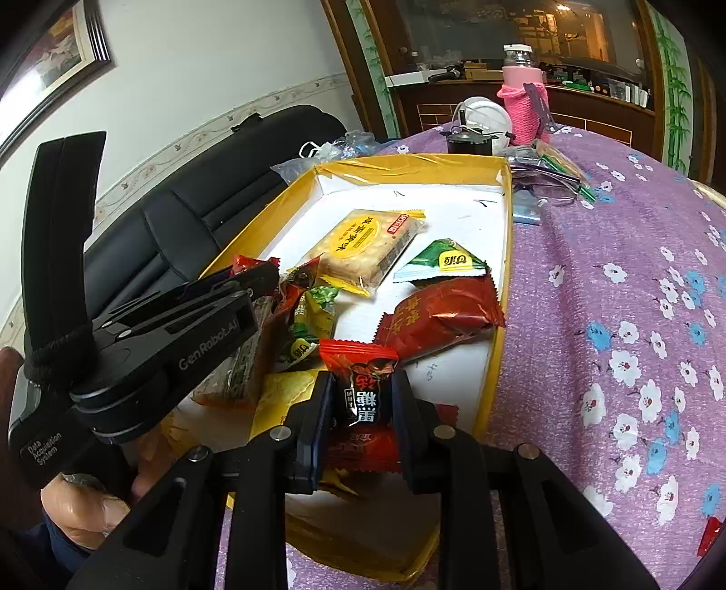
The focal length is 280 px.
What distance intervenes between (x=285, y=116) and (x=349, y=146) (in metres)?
0.415

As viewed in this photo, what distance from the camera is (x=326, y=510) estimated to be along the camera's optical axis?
11.3 centimetres

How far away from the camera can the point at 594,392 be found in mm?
97

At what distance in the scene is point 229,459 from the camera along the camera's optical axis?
0.221 ft

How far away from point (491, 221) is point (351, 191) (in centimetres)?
17.5

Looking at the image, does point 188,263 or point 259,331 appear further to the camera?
point 188,263

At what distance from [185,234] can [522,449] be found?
110.6 cm

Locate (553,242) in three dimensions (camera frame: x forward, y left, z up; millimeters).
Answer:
(193, -164, 55)

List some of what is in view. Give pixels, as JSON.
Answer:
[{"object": "tablecloth", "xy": [612, 317]}]

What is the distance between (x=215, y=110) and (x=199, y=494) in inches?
58.93

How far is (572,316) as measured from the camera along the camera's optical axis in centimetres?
13.7

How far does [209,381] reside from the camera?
0.548ft

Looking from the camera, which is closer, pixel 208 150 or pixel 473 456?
pixel 473 456

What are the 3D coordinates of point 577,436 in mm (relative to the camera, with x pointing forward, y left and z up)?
(95, -106, -64)

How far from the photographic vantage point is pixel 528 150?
0.246m

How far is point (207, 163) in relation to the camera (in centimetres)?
90.1

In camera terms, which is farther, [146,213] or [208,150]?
[208,150]

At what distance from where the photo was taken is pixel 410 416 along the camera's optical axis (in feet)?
0.272
